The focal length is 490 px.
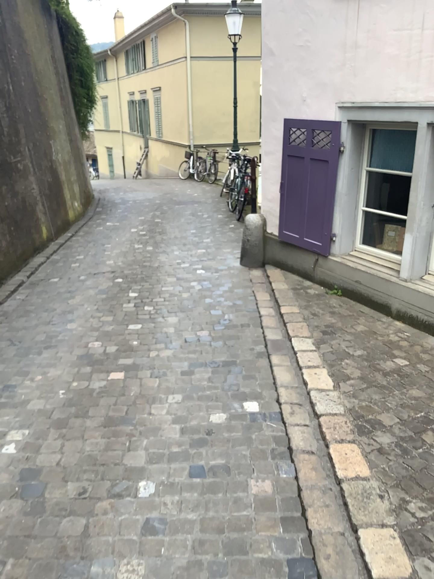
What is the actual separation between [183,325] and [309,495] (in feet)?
6.45

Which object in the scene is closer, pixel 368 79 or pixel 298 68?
pixel 368 79

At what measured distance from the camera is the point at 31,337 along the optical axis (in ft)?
12.1

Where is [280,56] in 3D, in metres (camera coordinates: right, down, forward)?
(0.60, -2.11, 4.52)

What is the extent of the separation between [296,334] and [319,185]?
149 cm

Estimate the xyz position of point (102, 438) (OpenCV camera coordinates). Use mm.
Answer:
(-568, 773, 2410)

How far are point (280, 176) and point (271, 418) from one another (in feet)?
9.02

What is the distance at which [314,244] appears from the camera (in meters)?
4.45

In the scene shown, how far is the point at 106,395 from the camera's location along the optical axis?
2.81 m

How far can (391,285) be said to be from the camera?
3773mm

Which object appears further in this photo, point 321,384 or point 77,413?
point 321,384

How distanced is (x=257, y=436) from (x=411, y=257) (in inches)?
82.9

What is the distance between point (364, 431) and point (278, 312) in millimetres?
1664

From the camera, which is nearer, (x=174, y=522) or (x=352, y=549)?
(x=352, y=549)

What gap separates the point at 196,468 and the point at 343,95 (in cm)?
303

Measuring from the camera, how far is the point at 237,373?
305 cm

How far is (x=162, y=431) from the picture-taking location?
2463mm

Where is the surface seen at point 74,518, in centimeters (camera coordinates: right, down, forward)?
(-56, 93, 192)

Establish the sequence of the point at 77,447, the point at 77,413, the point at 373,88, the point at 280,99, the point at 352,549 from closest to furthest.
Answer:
1. the point at 352,549
2. the point at 77,447
3. the point at 77,413
4. the point at 373,88
5. the point at 280,99

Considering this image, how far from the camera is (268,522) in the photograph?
1898mm

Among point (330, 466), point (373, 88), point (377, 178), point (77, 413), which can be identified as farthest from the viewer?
point (377, 178)

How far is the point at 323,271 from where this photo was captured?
443 cm

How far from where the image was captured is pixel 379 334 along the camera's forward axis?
3496mm
